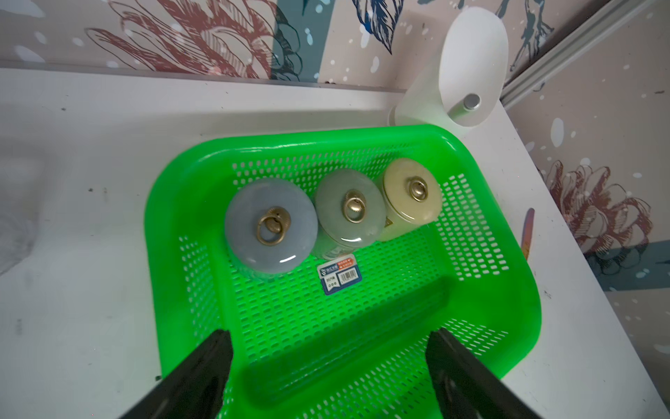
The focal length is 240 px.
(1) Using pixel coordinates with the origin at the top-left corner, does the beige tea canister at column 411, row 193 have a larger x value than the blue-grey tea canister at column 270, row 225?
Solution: yes
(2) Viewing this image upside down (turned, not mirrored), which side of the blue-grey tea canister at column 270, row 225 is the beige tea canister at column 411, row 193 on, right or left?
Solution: left
